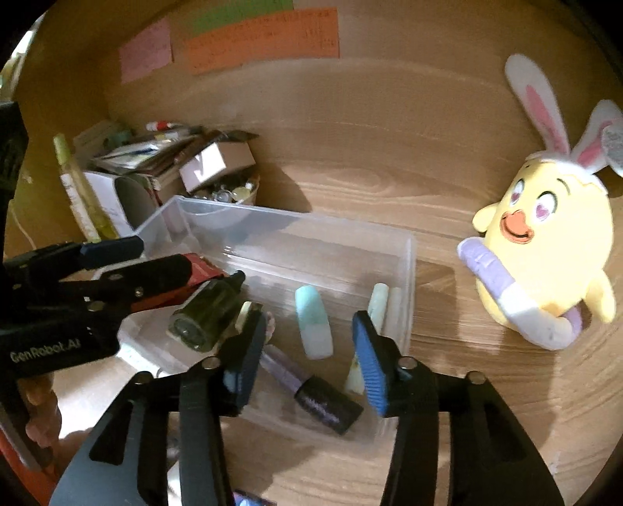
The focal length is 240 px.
Prompt: Would you mind estimating how wide the mint tube located at [313, 320] is? Answer in mm.
Response: 25 millimetres

Prompt: Which one's nearer, the pale green stick or the dark green pump bottle?
Response: the dark green pump bottle

Prompt: whats closer to the camera the dark purple-capped tube located at [311, 392] or the mint tube located at [313, 320]
Response: the dark purple-capped tube

